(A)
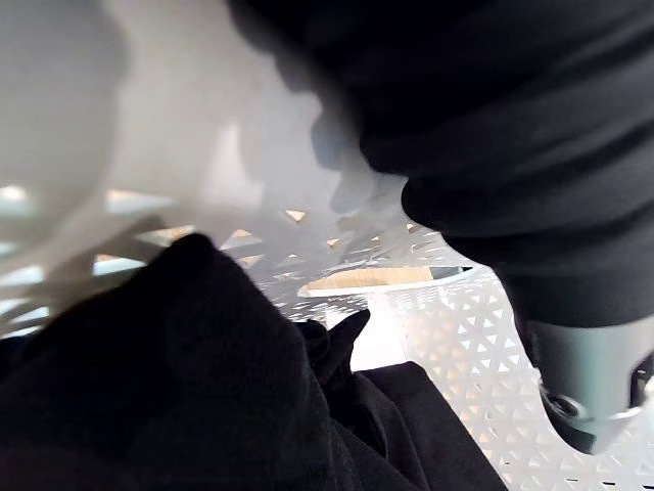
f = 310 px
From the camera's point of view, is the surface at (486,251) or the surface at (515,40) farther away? the surface at (486,251)
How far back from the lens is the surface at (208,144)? 5.1 centimeters
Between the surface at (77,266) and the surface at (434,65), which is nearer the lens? the surface at (434,65)
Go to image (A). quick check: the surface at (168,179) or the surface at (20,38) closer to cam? the surface at (20,38)
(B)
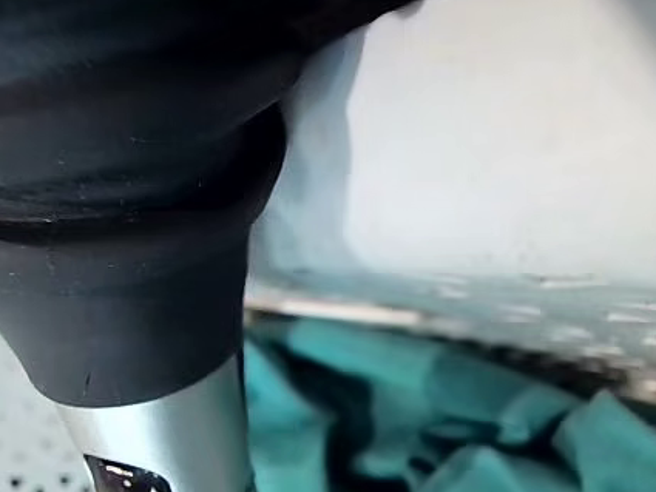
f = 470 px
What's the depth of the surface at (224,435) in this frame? 9.1 centimeters
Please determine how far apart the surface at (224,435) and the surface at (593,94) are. 8.3 centimeters
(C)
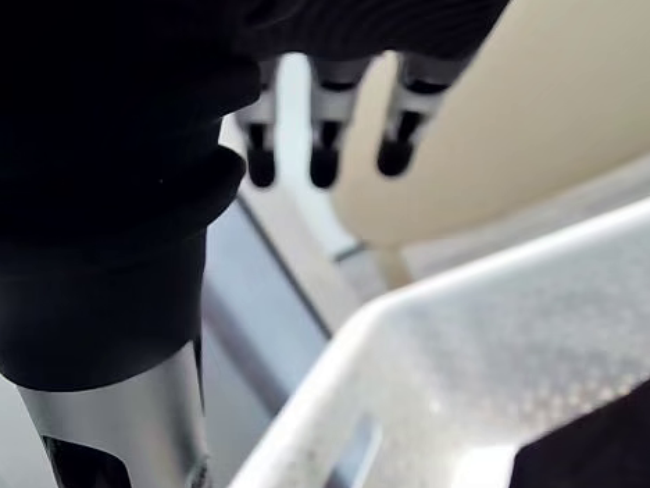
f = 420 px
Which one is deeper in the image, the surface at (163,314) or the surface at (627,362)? the surface at (627,362)
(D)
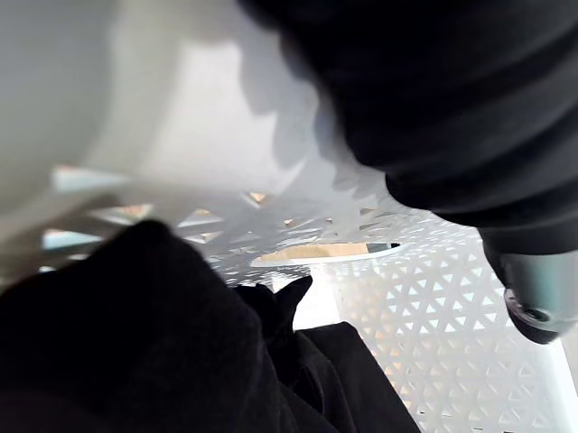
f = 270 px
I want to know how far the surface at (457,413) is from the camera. 18.9 centimeters
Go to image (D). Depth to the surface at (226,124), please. 4.9 centimeters
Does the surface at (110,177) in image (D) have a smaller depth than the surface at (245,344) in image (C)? yes
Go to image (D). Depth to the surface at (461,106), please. 4.4 centimeters
